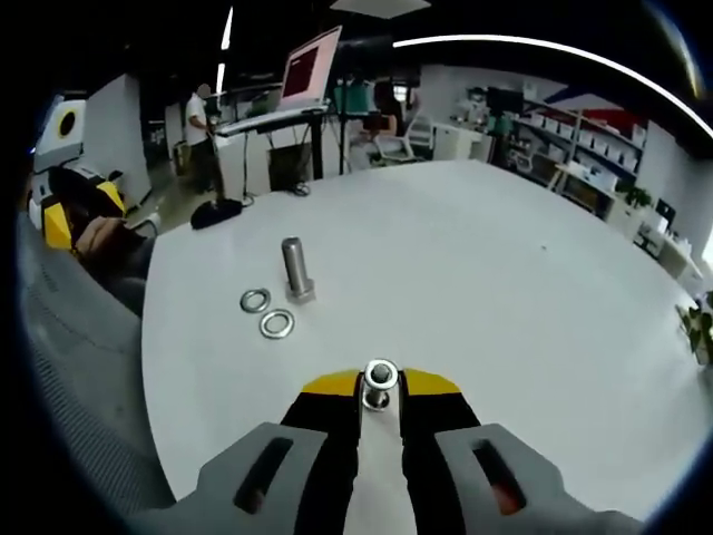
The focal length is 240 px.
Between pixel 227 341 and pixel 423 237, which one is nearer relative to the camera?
pixel 227 341

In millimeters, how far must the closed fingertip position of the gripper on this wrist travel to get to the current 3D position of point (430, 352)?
83

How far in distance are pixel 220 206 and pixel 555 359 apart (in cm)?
56.5

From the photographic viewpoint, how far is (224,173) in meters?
1.637

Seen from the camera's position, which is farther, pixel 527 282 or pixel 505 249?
pixel 505 249

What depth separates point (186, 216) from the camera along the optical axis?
2151 millimetres

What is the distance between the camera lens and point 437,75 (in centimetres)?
362.4

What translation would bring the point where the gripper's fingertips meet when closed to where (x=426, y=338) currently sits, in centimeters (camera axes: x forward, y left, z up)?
(8.2, -3.8, -1.1)

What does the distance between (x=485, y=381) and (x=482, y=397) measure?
0.016 meters

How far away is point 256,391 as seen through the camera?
155 millimetres

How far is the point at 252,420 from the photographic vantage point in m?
0.135

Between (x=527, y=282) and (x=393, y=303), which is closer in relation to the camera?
(x=393, y=303)

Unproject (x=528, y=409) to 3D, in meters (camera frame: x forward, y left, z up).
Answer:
(0.144, -0.134, -0.124)

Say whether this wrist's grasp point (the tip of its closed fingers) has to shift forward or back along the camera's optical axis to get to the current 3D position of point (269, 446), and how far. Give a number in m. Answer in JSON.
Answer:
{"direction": "back", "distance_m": 0.081}

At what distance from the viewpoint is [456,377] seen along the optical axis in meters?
0.176

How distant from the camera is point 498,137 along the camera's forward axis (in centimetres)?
330.8

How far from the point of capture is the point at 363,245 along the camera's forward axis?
0.324 meters

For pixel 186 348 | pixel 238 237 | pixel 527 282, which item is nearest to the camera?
pixel 186 348

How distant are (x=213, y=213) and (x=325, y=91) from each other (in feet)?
1.313

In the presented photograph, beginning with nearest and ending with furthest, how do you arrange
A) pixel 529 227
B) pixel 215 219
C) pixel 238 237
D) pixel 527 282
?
pixel 527 282, pixel 238 237, pixel 215 219, pixel 529 227

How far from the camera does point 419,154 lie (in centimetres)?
341.5

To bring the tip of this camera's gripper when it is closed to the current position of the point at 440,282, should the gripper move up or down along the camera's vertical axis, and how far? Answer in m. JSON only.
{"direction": "up", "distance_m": 0.036}

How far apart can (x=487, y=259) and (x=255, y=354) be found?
0.314 meters

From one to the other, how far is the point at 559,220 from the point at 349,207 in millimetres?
553

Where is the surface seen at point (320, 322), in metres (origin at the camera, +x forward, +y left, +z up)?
(0.219, 0.051, -0.054)

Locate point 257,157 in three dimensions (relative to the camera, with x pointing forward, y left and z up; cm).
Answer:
(170.5, 99.4, 93.5)

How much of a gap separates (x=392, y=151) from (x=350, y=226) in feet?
7.304
